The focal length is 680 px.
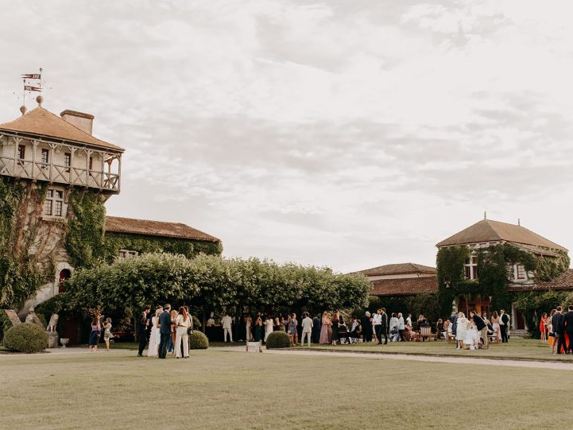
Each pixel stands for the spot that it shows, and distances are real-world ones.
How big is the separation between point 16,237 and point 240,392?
101 ft

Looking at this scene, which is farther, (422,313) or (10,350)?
(422,313)

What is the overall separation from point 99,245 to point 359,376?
30603 millimetres

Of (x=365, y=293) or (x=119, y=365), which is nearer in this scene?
(x=119, y=365)

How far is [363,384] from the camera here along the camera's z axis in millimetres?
13932

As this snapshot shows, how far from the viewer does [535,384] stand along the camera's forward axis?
543 inches

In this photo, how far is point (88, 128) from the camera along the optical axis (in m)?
48.3

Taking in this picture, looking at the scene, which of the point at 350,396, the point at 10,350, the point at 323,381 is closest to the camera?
the point at 350,396

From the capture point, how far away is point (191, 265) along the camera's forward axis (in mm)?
36741

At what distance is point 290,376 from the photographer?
1560 cm

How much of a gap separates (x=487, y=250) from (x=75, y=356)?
34.2 meters

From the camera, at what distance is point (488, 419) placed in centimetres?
983

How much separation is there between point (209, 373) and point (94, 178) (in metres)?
29.5

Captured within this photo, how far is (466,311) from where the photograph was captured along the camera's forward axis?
5099cm

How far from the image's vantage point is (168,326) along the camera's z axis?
72.6ft

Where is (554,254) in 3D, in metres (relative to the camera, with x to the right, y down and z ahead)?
(20.37, 3.02, 51.44)

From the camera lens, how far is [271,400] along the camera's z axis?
1161 cm

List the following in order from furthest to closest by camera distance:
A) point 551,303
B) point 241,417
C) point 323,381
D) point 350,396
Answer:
point 551,303 → point 323,381 → point 350,396 → point 241,417

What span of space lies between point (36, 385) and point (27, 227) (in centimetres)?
2880

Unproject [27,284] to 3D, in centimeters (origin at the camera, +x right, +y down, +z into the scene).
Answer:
(-1511, 408, 3941)

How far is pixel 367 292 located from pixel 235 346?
15.3 meters

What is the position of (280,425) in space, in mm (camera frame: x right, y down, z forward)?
(-89, 2953, 9476)

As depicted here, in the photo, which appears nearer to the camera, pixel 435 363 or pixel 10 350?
pixel 435 363
